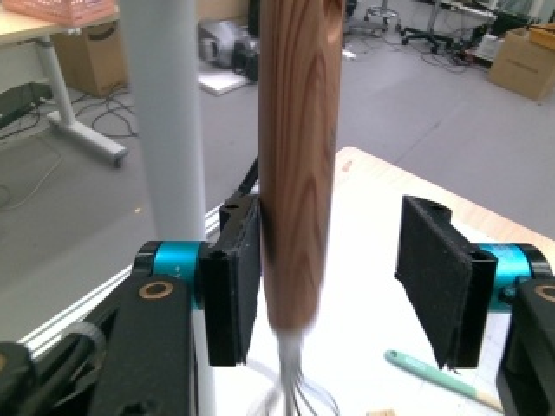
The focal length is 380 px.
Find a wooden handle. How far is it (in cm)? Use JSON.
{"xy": [300, 35], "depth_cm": 8.3}
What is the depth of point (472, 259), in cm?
7.3
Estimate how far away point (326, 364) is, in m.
0.43
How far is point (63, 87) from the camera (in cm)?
159.4
